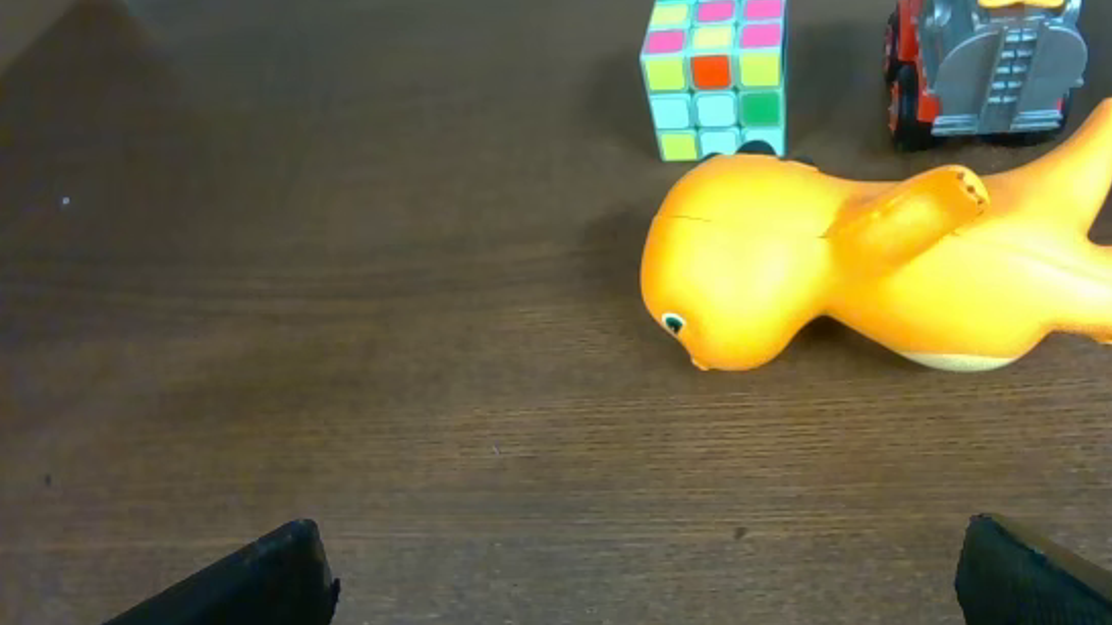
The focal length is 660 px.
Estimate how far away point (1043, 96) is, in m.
0.241
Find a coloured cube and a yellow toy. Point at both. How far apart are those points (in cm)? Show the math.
Coloured cube: pixel (715, 33), depth ~ 26.2 cm
Yellow toy: pixel (950, 259), depth ~ 17.8 cm
Offset in the image plane ~ 11.2 cm
Depth offset = 26.2 - 17.8 = 8.4 cm
Straight-line distance = sqrt(offset in the image plane**2 + depth offset**2) = sqrt(11.2**2 + 8.4**2) = 14.0 cm
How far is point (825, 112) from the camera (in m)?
0.308
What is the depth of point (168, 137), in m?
0.405
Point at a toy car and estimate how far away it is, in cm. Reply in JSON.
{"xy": [986, 51], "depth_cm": 22.2}
